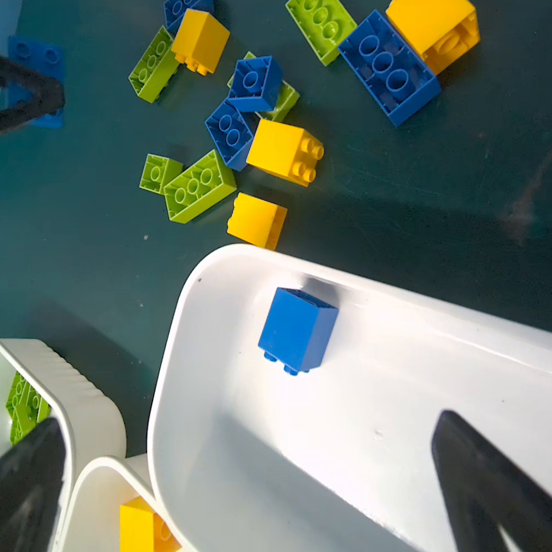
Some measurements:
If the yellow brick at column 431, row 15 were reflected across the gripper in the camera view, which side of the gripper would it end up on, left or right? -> Left
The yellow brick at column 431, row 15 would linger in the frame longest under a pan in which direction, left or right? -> Right
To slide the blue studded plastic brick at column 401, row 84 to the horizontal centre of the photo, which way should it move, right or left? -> Left
